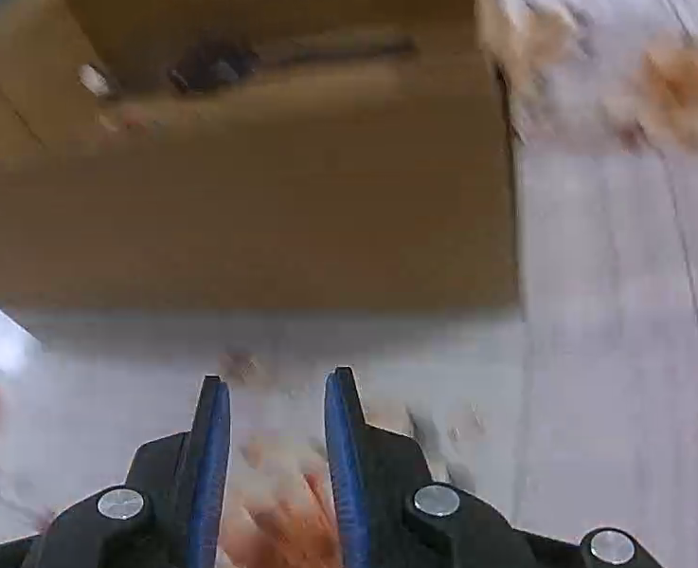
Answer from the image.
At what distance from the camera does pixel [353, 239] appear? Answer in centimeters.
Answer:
Roughly 19.2 cm from the viewpoint.
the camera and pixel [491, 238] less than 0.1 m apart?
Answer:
nope
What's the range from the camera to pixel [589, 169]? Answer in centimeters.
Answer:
Around 24.1 cm.
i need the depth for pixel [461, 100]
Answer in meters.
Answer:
Its depth is about 0.136 m.
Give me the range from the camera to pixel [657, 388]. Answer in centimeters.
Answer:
Looks like 17.8 cm.
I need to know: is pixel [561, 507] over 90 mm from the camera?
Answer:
yep
